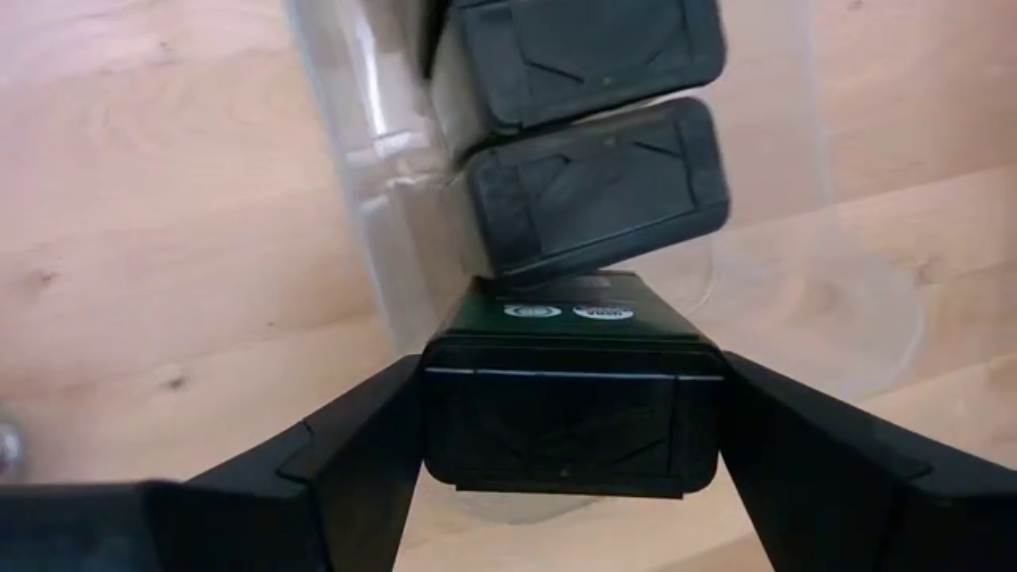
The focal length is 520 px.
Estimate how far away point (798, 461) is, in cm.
7.2
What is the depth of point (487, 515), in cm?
20.7
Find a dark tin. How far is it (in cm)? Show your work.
Location: (568, 396)
Endpoints: (422, 377), (724, 388)
Span in the image = √((724 - 422)² + (388 - 377)²) = 302 px
True span ≈ 5.3 cm
Depth = focal length · true span / span in the image = 520 · 5.3 / 302 = 9.1 cm
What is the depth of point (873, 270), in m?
0.23
